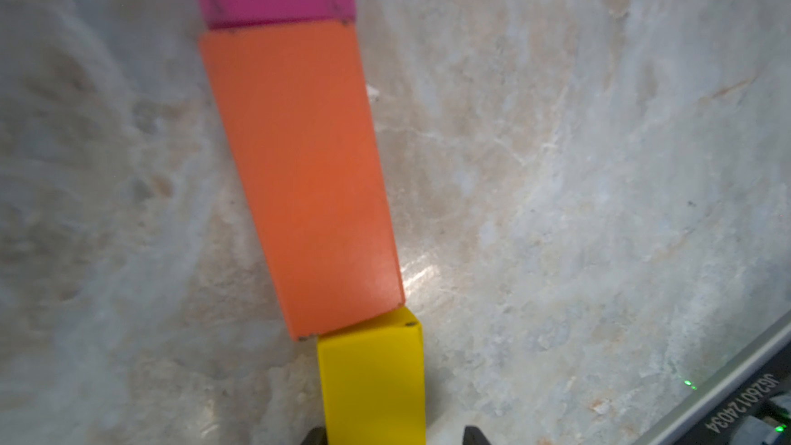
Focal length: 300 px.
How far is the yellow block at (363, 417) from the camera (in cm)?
8.4
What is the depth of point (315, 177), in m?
0.067
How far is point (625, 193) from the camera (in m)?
0.115
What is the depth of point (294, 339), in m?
0.072
